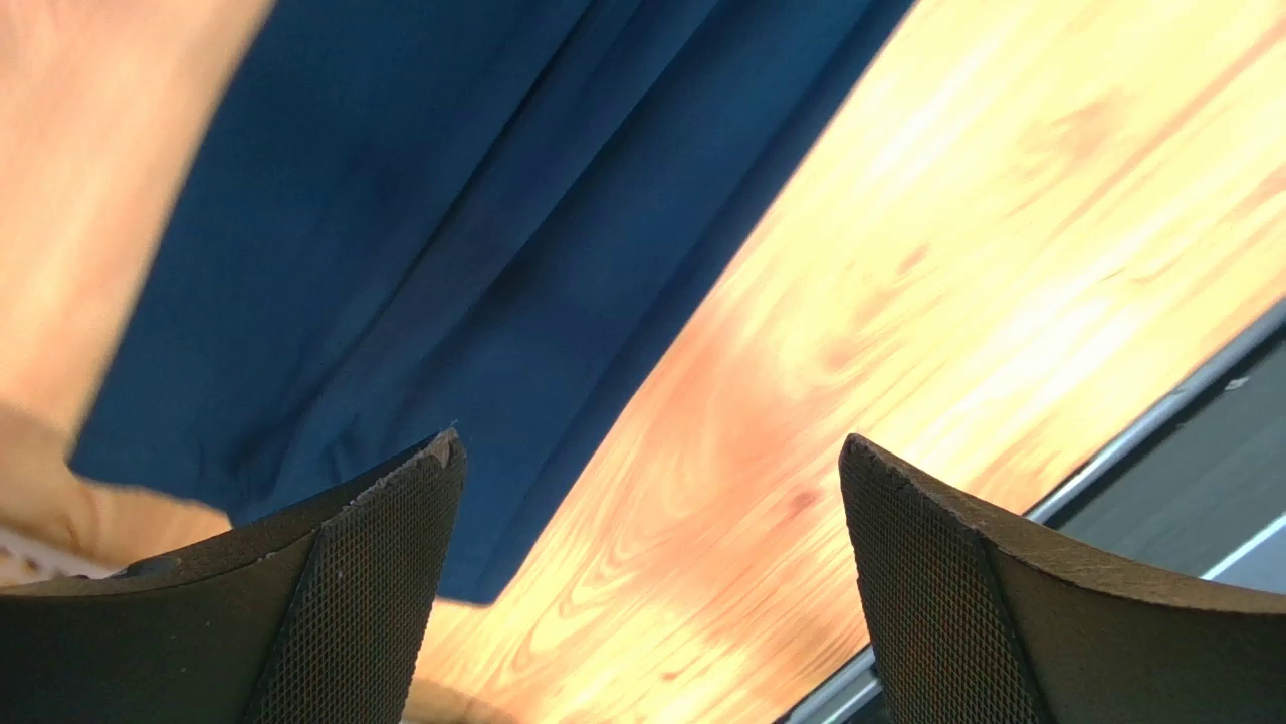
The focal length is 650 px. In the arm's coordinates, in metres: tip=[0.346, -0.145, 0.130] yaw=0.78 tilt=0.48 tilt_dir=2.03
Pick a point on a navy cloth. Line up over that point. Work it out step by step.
Navy cloth: at (493, 167)
Going straight down, the gripper lands at: (602, 294)
Gap right in the picture ≈ -0.038 m
Gap up in the picture ≈ 0.049 m
Picture right, in the arm's axes = (cos(yaw), sin(yaw)) = (cos(0.78), sin(0.78)) = (0.711, 0.703)
Picture up, in the arm's axes = (-sin(yaw), cos(yaw)) = (-0.703, 0.711)
Move = gap right · picture right + gap up · picture up = -0.038 · (0.711, 0.703) + 0.049 · (-0.703, 0.711) = (-0.061, 0.008) m
Goal = tip + move = (0.346, -0.145) + (-0.061, 0.008) = (0.285, -0.137) m
Length of the move = √((-0.061)² + 0.008²) = 0.062 m
Already lined up (within 0.02 m)? 0.062 ≥ 0.02, so no
